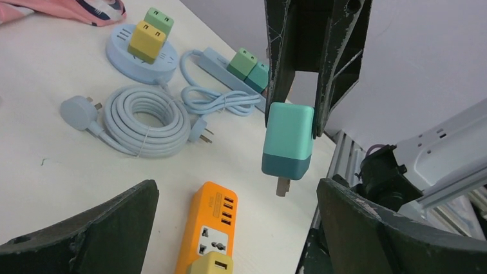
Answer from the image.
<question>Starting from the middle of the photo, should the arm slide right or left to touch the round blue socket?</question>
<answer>left</answer>
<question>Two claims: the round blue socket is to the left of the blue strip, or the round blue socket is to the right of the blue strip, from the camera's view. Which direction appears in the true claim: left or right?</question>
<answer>left</answer>
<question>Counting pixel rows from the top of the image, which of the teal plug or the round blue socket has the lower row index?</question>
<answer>the round blue socket</answer>
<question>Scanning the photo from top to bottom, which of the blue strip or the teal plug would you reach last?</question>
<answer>the teal plug</answer>
